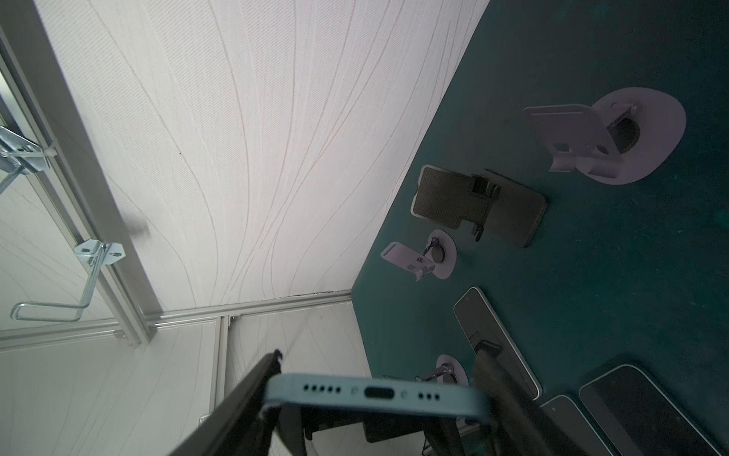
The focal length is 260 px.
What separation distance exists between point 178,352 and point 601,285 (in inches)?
34.86

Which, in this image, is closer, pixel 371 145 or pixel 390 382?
pixel 390 382

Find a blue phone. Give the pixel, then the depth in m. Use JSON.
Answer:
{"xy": [375, 394], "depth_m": 0.072}

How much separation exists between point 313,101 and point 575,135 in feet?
1.194

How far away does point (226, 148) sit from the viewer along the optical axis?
17.05 inches

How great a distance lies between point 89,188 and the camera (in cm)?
40.6

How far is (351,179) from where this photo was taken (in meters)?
0.572

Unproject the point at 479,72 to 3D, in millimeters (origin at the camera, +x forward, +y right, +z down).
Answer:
(408, 162, -220)

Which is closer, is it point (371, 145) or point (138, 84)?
point (138, 84)

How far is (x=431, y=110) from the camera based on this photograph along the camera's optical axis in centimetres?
51.6

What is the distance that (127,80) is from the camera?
0.332 meters

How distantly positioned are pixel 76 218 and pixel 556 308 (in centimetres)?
67.0

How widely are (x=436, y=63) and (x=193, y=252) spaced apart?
2.055 ft

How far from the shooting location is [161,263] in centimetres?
56.3

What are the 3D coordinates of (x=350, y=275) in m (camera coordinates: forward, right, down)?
(0.865, -0.090, 0.177)

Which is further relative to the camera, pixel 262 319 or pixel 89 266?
pixel 262 319

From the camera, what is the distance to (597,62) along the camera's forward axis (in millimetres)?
268

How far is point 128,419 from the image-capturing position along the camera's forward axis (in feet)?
1.826
